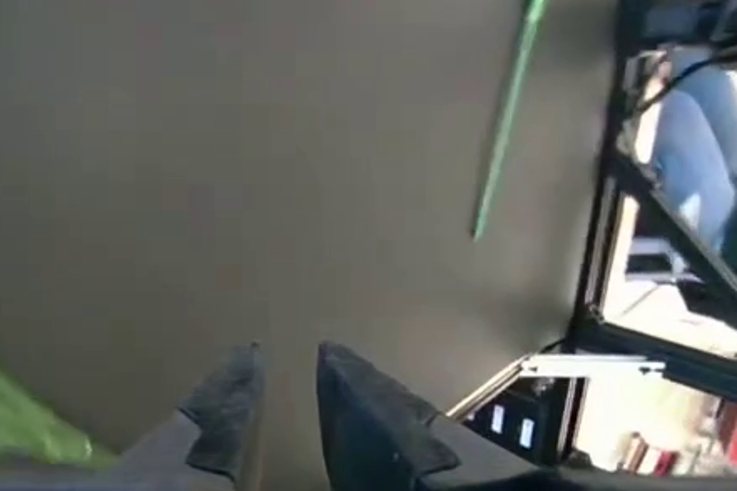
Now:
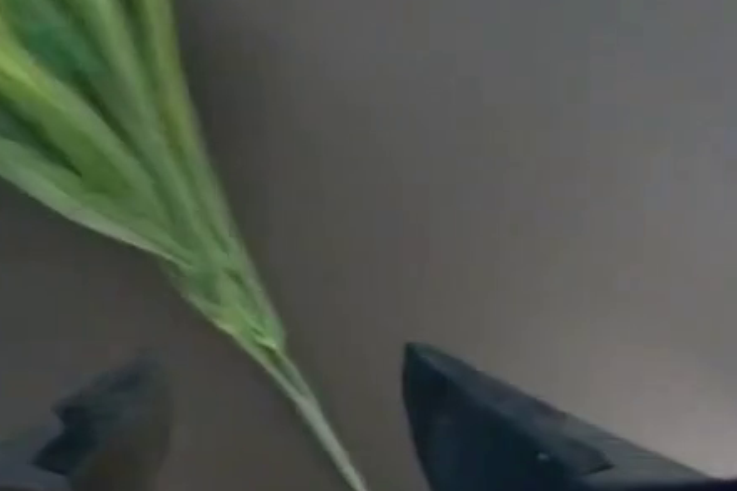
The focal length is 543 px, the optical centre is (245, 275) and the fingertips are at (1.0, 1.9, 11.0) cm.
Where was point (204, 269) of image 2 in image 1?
[38, 440]
